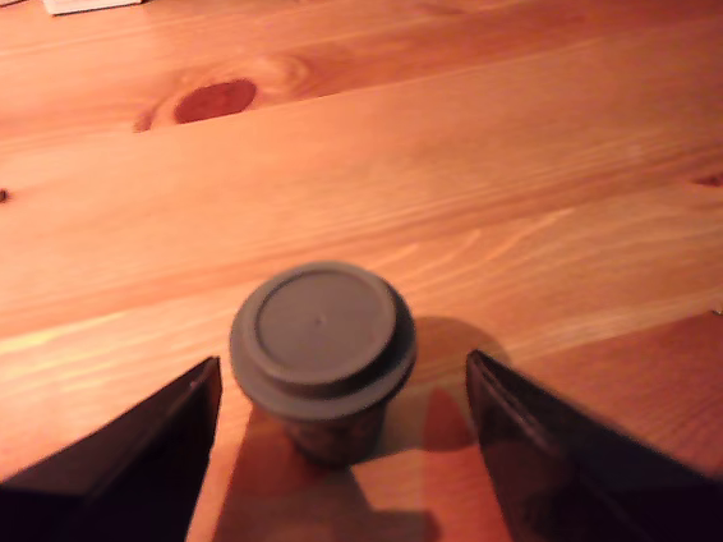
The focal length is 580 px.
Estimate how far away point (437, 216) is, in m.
0.19
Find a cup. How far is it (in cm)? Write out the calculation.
Pixel: (321, 341)
Opposite edges: (283, 426), (359, 269)
Size in pixels = sqrt((359 - 283)^2 + (426 - 269)^2) = 174 px
True size ≈ 3.3 cm
Distance = focal length * true size / size in pixels = 580 * 3.3 / 174 = 11.0 cm
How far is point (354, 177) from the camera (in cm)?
20.4
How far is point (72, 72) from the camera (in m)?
0.28
